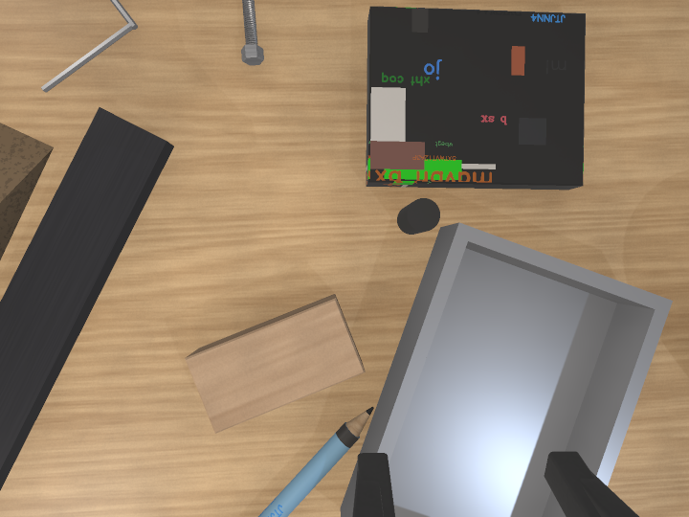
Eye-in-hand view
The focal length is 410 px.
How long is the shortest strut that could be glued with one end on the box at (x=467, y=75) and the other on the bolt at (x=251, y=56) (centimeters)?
Roughly 5 centimeters

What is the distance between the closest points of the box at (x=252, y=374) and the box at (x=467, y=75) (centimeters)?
Roughly 6 centimeters

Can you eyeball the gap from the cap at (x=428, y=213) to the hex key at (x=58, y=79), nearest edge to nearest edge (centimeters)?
Roughly 16 centimeters

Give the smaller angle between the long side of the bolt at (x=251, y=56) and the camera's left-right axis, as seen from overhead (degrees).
Roughly 85°

